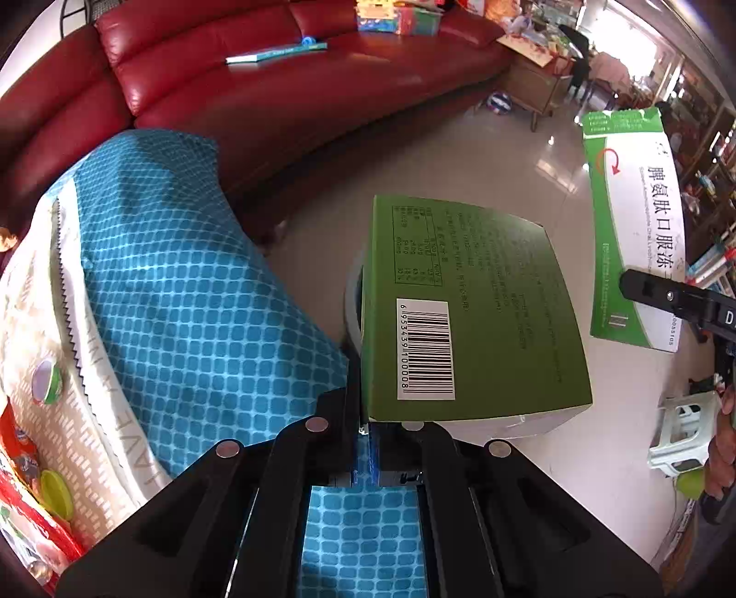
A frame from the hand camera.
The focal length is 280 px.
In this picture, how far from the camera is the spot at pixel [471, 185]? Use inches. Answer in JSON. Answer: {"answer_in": 38}
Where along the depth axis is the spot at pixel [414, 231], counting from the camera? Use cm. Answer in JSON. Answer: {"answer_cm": 12}
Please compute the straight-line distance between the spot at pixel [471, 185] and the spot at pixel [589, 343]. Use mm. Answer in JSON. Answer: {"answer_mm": 721}
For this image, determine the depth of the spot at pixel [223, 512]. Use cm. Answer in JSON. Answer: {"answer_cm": 4}
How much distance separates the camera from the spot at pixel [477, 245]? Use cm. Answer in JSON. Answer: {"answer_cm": 11}
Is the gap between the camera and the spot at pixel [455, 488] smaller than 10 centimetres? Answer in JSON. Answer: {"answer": true}
